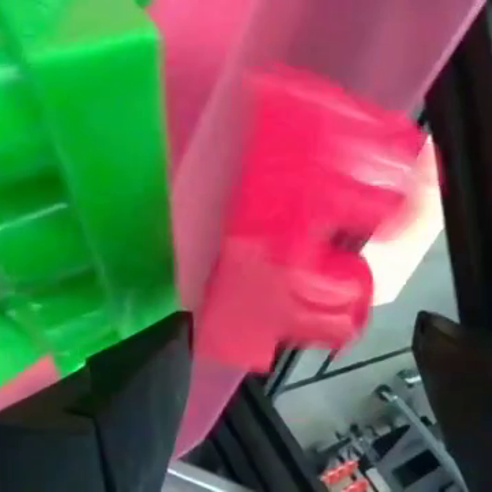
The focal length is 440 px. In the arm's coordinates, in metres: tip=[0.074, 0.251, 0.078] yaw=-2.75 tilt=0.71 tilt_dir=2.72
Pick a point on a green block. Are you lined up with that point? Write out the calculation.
Green block: at (6, 178)
Going straight down, the gripper lands at: (179, 153)
Offset right in the image ≈ -0.047 m
Offset up in the image ≈ 0.044 m, after correcting for the viewing angle (in raw pixels, the point is below the landing spot)
Image right, in the arm's axes = (cos(yaw), sin(yaw)) = (cos(-2.75), sin(-2.75)) = (-0.924, -0.382)
Image up, in the arm's axes = (-sin(yaw), cos(yaw)) = (0.382, -0.924)
Move = offset right × image right + offset up × image up = -0.047 × (-0.924, -0.382) + 0.044 × (0.382, -0.924) = (0.060, -0.023) m
Goal = tip + move = (0.074, 0.251) + (0.060, -0.023) = (0.134, 0.228) m
Distance to move = √(0.060² + (-0.023)²) = 0.064 m
Lined up (within 0.02 m)? 0.064 ≥ 0.02, so no
